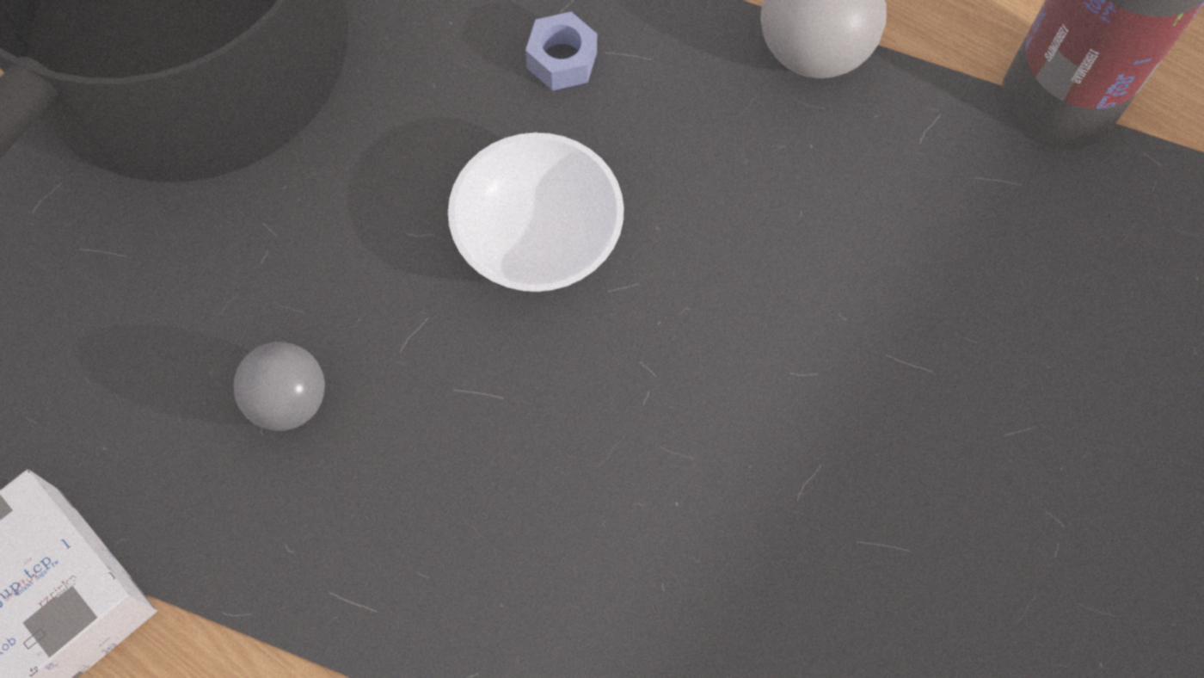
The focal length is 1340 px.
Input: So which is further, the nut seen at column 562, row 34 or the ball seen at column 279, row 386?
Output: the nut
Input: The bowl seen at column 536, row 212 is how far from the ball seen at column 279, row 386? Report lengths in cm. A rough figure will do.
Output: 15 cm
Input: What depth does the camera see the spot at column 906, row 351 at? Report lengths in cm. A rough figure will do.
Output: 63 cm
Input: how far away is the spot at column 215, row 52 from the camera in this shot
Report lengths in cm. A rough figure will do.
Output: 58 cm
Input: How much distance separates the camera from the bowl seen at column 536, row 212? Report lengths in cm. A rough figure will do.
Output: 65 cm
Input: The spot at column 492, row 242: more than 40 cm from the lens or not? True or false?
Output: true
